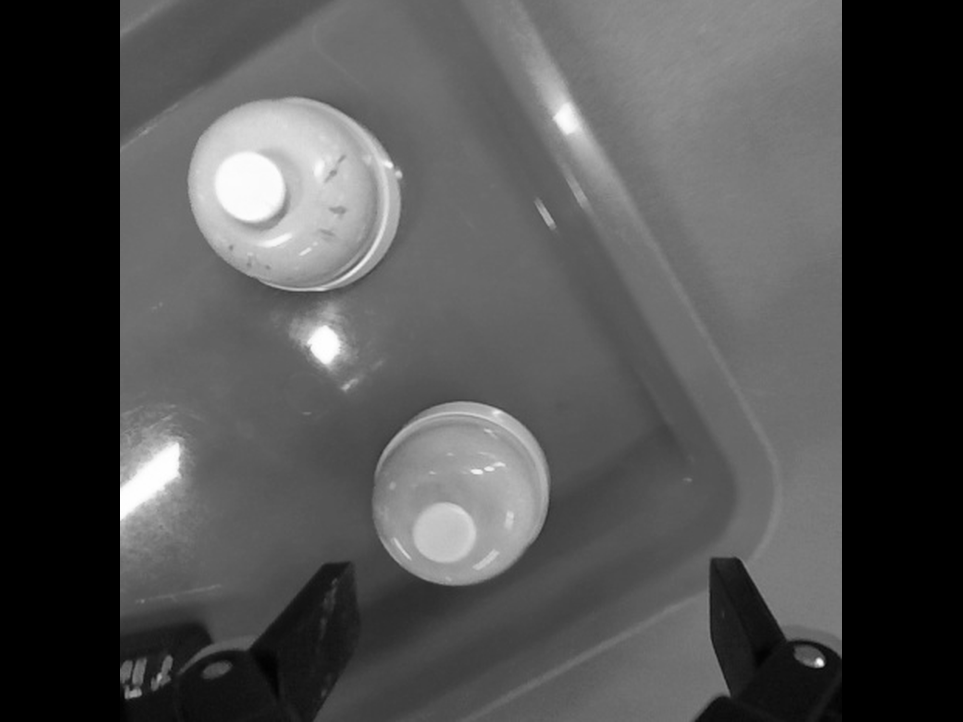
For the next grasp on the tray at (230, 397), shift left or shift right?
left
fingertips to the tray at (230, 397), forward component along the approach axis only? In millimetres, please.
67 mm
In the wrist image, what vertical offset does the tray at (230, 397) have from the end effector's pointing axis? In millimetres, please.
up by 35 mm
